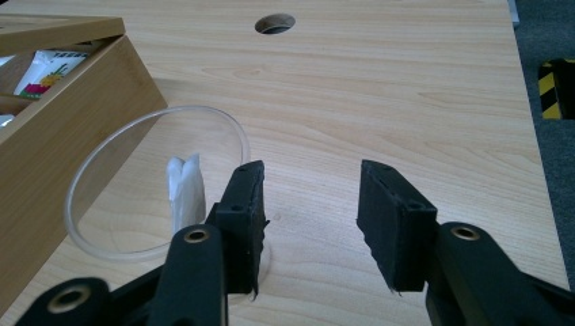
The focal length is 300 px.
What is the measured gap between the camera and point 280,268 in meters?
0.177

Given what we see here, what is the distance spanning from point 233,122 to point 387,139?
0.423ft

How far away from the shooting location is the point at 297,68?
29.5cm

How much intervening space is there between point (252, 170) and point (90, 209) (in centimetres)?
18.7

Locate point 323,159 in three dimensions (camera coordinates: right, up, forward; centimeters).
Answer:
(2.8, 0.3, 22.2)

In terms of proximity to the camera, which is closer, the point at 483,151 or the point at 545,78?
the point at 483,151

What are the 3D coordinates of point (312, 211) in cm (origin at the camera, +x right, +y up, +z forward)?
(1.8, -3.1, 19.7)

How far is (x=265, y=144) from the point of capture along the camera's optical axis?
23.9 centimetres

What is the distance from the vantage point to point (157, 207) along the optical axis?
0.704ft

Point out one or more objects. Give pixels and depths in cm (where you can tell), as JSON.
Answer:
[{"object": "white tea bag", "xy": [185, 185], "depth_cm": 12.3}, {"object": "clear glass cup", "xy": [145, 184]}]

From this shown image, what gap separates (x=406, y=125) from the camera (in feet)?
0.760

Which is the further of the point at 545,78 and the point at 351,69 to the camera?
the point at 545,78

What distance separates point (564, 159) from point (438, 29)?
93.3cm

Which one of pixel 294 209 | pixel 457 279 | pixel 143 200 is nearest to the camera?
pixel 457 279

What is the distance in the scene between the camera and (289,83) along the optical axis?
28.1cm

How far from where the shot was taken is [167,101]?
0.952ft

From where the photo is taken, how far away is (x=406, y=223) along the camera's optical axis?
7.2 centimetres

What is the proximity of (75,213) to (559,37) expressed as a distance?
176.4 centimetres
